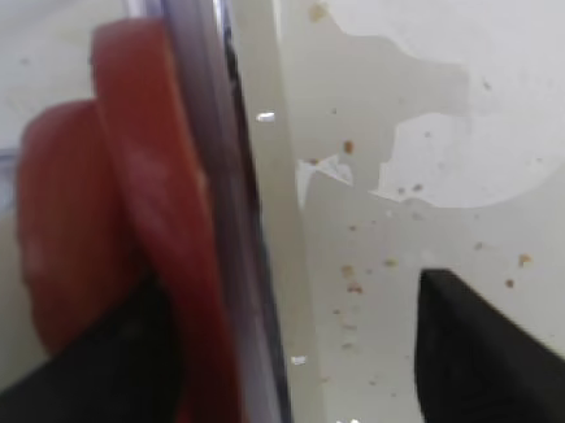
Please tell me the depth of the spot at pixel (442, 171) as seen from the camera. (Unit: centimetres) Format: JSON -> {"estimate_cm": 15.7}
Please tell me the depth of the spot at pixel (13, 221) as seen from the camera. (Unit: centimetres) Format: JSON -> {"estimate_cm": 10.2}
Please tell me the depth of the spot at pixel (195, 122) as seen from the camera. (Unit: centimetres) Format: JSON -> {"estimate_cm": 15.0}
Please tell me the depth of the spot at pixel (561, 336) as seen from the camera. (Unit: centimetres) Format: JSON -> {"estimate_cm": 17.8}
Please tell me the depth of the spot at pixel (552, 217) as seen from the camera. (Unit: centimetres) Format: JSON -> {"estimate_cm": 16.3}
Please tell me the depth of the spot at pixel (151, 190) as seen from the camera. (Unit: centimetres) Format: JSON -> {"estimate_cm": 9.8}
